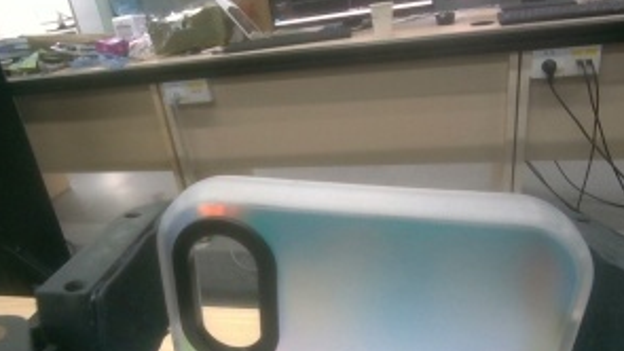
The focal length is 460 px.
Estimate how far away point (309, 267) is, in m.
0.071
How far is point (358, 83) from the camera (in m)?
1.496
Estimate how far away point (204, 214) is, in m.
0.070
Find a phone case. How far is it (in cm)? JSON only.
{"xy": [424, 284], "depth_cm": 7.0}
